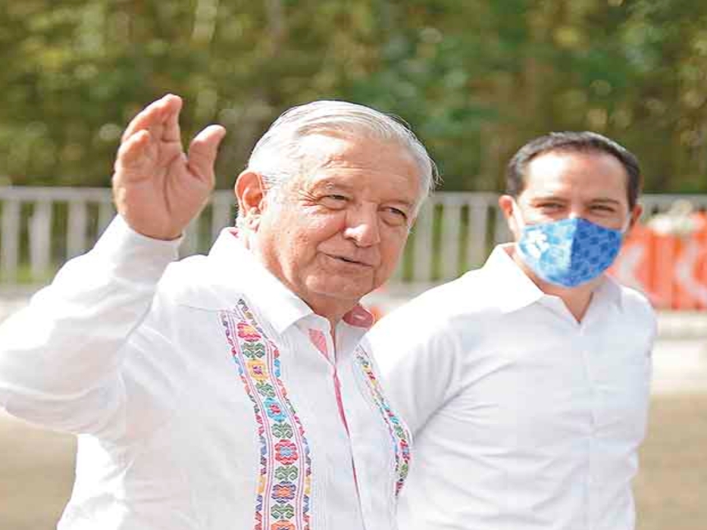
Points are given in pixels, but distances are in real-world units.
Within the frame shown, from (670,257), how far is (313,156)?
12.1 m

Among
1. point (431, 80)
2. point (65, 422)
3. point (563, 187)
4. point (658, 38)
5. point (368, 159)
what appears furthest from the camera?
point (431, 80)

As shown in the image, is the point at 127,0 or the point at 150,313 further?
the point at 127,0

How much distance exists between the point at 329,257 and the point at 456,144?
2333 centimetres

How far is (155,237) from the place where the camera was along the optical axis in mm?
2214

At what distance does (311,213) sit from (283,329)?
0.63 feet

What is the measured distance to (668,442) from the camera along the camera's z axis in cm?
1048

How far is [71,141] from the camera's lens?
85.1ft

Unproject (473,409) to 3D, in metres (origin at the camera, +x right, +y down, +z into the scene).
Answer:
(0.27, 0.32, 3.82)

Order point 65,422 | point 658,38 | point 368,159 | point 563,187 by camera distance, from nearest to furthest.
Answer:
1. point 65,422
2. point 368,159
3. point 563,187
4. point 658,38

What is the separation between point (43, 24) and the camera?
83.1ft

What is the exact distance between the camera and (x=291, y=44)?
2530 cm

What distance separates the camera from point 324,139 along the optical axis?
2.70 metres

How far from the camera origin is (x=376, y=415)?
2748 millimetres

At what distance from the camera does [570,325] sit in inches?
156

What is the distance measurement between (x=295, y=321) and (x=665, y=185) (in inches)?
687

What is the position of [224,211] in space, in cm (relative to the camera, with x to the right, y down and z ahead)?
(-103, -43, 1365)

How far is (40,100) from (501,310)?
22.7 m

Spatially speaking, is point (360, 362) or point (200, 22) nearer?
point (360, 362)

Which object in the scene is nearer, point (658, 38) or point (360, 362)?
point (360, 362)

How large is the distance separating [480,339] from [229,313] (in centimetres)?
138

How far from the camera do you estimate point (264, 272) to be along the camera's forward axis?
106 inches

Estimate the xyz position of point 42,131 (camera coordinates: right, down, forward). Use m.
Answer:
(-4.72, -2.03, 25.79)
